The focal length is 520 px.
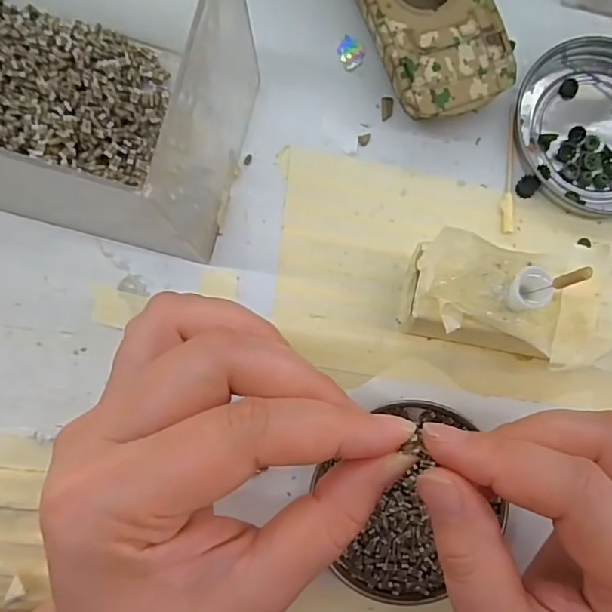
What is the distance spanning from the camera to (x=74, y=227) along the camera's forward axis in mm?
239

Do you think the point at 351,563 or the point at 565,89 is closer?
the point at 351,563

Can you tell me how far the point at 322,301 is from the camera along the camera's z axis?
22.5 cm

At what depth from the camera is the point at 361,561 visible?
19.4 cm

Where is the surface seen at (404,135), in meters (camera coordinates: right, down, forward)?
(0.046, -0.073, 0.239)

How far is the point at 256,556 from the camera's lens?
0.136 m

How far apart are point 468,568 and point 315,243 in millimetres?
148

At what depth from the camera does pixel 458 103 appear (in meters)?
0.220

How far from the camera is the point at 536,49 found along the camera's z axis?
0.797 ft

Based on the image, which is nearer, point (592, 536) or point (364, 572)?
point (592, 536)

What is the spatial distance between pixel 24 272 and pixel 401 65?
0.171 m

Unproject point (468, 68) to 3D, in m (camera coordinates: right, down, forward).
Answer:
(0.068, -0.095, 0.220)

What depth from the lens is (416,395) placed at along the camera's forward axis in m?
0.212

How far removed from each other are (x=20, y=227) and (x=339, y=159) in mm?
131

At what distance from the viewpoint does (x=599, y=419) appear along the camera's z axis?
13.3cm

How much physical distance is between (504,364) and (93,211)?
17.9cm

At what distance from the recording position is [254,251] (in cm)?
23.4

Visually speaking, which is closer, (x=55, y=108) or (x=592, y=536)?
(x=592, y=536)

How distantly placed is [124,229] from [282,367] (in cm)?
12.3

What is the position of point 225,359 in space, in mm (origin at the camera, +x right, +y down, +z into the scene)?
(-19, 14, 137)

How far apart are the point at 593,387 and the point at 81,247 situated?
22.3 centimetres

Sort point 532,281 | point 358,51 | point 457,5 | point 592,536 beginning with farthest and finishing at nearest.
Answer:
point 358,51, point 457,5, point 532,281, point 592,536

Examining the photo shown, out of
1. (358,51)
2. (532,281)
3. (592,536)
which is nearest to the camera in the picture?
(592,536)
